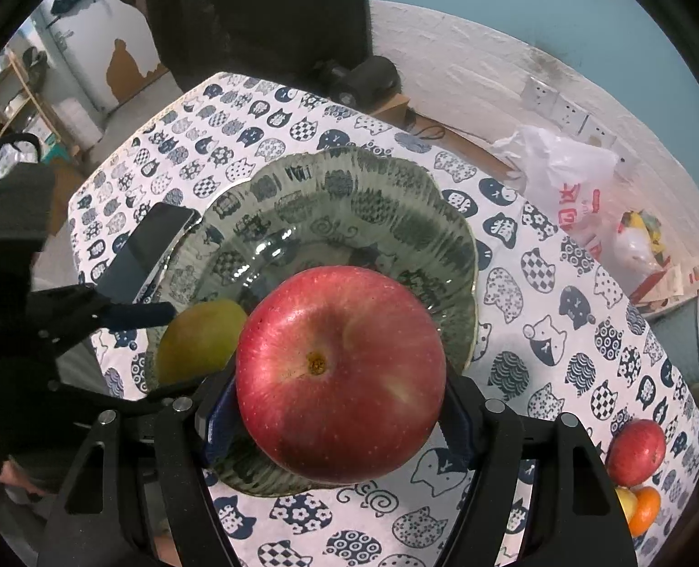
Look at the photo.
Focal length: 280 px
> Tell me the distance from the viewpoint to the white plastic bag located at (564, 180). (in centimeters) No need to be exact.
43
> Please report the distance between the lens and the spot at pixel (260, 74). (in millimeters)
521
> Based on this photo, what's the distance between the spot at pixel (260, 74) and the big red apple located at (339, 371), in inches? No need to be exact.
29
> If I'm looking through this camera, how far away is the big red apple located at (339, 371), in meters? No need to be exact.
0.07
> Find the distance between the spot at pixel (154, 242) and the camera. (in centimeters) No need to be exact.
25
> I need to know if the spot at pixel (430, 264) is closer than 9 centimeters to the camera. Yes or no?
no
